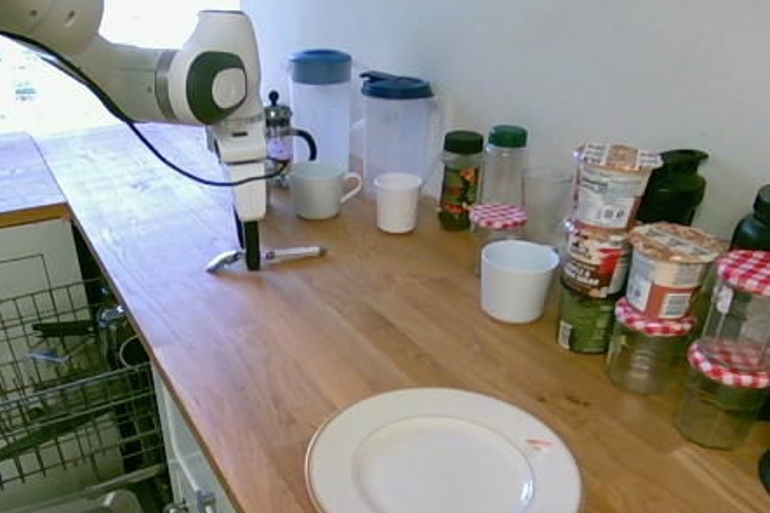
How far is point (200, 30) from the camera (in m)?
0.83
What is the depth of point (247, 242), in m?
0.98
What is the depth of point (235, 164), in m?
0.90
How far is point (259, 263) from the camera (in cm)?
101.2
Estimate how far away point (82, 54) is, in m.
0.77
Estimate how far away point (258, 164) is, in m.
0.90
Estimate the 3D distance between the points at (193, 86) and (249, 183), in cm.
14.5
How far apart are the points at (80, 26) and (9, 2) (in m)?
0.07
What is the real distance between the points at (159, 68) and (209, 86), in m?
0.07
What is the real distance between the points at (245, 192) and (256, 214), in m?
0.03
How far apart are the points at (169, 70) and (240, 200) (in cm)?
18.2
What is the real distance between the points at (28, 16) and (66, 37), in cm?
4.3
